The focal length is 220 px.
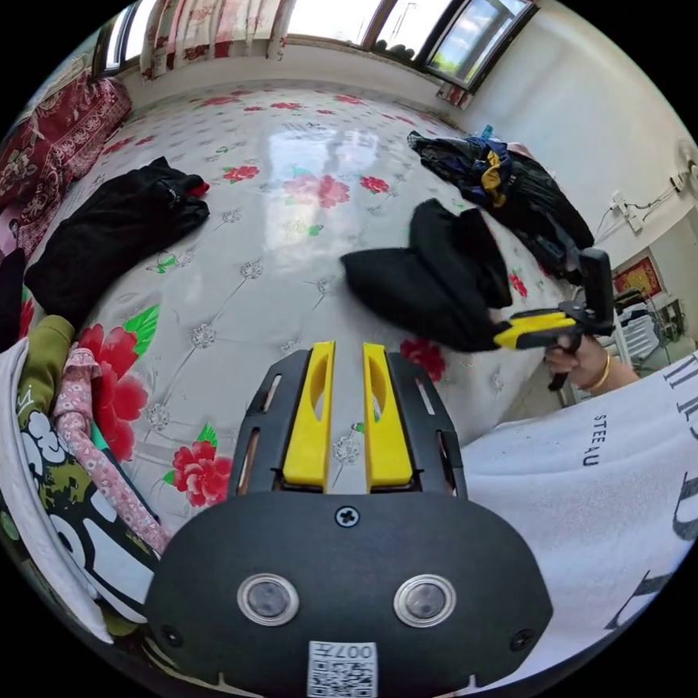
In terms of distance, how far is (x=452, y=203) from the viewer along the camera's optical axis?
1.888 feet

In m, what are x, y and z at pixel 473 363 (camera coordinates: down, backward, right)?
(0.027, -0.369, 0.227)

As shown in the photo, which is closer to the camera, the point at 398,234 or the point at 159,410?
the point at 159,410

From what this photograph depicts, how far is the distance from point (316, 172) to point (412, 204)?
0.262m

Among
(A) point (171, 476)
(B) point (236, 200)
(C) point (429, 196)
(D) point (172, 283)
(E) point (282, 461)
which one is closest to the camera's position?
(E) point (282, 461)

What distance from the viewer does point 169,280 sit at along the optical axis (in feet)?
0.882

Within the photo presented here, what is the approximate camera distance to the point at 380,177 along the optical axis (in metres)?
0.513

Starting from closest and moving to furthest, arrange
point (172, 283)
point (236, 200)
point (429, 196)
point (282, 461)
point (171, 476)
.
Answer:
point (282, 461) → point (171, 476) → point (172, 283) → point (236, 200) → point (429, 196)

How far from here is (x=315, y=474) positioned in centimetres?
6.2

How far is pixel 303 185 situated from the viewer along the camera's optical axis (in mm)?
416

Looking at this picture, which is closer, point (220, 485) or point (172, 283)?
point (220, 485)

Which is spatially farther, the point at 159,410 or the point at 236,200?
the point at 236,200

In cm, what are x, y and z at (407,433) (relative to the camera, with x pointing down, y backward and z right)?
(3.0, -7.5, 2.1)

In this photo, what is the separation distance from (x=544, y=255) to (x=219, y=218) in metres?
1.084

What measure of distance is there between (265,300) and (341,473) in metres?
0.255

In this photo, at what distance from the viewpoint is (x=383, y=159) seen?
56.8cm

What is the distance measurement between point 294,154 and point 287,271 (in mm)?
439

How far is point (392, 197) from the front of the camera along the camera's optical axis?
485mm

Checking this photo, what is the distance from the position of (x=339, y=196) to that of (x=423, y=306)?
1.136 ft

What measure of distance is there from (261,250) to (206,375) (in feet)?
0.705

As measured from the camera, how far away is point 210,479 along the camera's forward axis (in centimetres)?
20.9

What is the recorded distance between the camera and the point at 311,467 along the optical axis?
0.211ft

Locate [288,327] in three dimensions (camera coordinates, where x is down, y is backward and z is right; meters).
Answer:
(-0.030, -0.301, -0.084)
